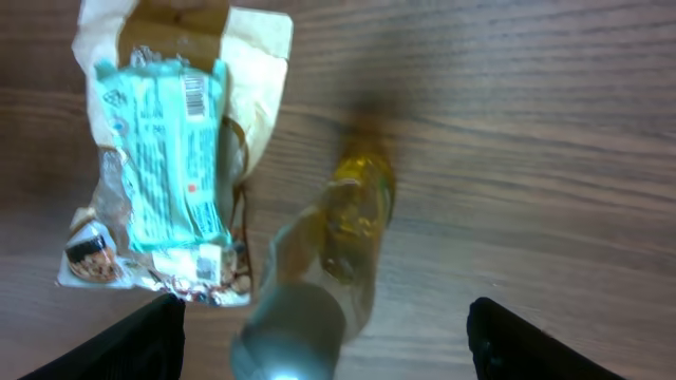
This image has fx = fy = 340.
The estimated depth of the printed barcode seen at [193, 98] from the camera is 217 millimetres.
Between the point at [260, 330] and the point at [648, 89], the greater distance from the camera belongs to the point at [648, 89].
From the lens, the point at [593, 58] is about 192 millimetres away.
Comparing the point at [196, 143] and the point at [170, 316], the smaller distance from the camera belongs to the point at [170, 316].
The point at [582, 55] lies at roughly 193 millimetres from the camera.
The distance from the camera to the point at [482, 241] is 236 millimetres.
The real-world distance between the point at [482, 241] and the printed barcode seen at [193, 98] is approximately 216 millimetres.
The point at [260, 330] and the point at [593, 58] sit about 224 millimetres from each other.
